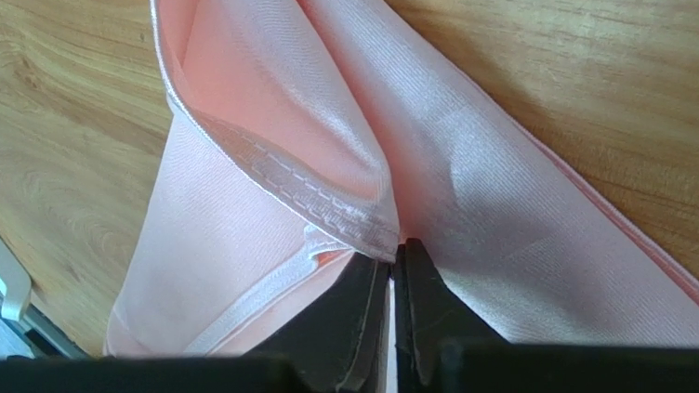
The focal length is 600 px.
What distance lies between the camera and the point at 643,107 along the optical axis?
0.337 ft

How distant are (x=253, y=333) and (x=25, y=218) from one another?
0.294m

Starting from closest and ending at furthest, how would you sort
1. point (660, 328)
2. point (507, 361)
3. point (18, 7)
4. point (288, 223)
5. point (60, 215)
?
point (507, 361)
point (660, 328)
point (288, 223)
point (18, 7)
point (60, 215)

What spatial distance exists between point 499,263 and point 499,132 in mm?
33

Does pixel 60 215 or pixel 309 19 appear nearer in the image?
pixel 309 19

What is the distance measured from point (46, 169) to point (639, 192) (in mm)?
341

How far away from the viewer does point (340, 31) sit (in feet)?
0.457

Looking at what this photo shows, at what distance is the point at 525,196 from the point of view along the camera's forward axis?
0.125 meters

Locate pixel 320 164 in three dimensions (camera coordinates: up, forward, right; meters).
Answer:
(0.008, 0.152, -0.007)

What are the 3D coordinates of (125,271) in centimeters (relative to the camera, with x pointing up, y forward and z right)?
(-4.2, 35.0, -12.6)

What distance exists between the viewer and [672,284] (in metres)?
0.113

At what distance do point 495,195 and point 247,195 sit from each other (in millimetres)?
96

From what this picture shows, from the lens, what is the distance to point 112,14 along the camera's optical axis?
21.7cm

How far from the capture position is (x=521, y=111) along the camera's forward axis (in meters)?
0.120

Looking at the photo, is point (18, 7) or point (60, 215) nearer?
point (18, 7)

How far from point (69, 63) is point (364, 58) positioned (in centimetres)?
17.9

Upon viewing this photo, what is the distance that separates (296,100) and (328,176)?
2.1 centimetres

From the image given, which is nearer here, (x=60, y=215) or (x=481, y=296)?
(x=481, y=296)

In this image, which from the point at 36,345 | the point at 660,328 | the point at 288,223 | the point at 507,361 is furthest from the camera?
the point at 36,345

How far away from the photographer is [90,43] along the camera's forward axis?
0.790 ft

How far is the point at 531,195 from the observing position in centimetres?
12.4

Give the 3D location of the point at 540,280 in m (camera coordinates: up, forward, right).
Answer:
(-0.019, 0.132, 0.043)

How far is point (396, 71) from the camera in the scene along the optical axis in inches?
5.26
